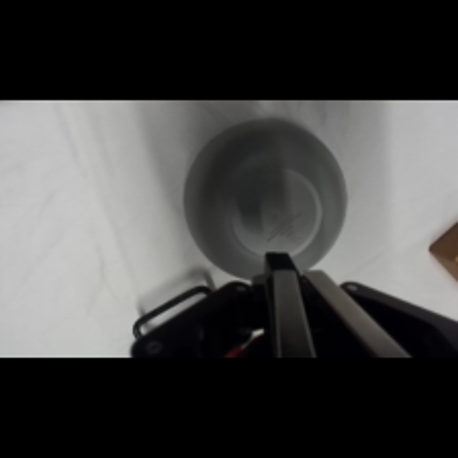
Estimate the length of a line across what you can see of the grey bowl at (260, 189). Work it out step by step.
Actual size ≈ 15.8 cm
Opposite edges: (185, 209), (344, 185)
Size in the image = √((344 − 185)² + (209 − 185)²) = 161 px
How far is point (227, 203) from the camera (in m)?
0.21
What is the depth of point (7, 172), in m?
0.26
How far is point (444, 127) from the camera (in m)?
0.26
